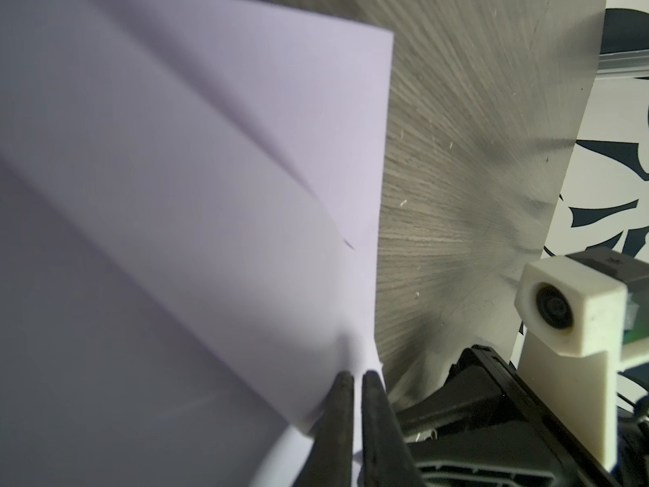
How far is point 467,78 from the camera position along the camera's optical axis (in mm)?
114

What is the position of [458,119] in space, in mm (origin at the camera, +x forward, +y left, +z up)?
(118, -62, 54)

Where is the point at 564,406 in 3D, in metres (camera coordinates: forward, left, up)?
(0.120, -0.115, -0.073)

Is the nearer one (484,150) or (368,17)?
(368,17)

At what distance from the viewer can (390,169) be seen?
0.304 ft

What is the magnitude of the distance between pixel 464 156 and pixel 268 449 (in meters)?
0.142

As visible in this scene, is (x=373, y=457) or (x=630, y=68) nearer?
(x=373, y=457)

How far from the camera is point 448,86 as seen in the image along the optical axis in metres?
0.105

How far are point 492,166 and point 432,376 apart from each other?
143 mm

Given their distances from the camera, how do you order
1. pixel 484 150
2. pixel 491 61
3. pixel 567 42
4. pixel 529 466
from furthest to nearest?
1. pixel 567 42
2. pixel 484 150
3. pixel 491 61
4. pixel 529 466

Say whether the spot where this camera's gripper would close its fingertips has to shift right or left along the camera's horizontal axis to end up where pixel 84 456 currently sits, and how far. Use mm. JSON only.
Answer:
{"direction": "left", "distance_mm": 52}

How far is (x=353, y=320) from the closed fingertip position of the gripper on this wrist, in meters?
0.022

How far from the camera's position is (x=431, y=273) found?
0.143 meters

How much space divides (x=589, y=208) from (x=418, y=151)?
0.682m

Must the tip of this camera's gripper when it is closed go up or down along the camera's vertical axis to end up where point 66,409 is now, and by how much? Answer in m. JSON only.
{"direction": "up", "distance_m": 0.022}

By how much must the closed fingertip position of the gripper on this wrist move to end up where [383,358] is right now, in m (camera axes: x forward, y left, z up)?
(0.034, -0.019, -0.003)

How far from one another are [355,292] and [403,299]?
0.144 ft

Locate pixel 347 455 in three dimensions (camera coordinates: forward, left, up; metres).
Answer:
(0.063, -0.006, -0.045)

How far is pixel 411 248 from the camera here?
0.390ft

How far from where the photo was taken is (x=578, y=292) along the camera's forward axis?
0.095m

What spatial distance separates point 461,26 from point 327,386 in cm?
13.7

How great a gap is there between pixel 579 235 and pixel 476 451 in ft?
2.162

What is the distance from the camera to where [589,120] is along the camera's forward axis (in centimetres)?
52.2

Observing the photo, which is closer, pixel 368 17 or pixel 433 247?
pixel 368 17

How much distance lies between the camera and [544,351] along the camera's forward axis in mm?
127

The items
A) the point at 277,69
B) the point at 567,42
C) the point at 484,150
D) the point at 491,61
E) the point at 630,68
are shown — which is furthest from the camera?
the point at 630,68

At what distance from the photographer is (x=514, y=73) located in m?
0.154
